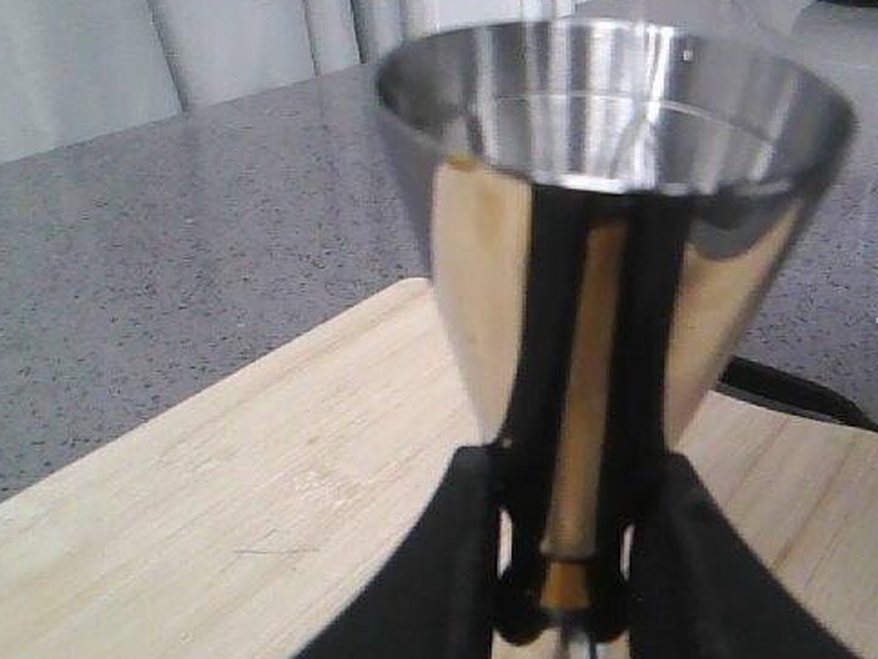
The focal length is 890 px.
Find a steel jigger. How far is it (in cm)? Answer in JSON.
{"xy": [641, 133], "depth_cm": 11.0}
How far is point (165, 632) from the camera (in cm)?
19.6
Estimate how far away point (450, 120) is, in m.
0.098
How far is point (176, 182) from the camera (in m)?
0.486
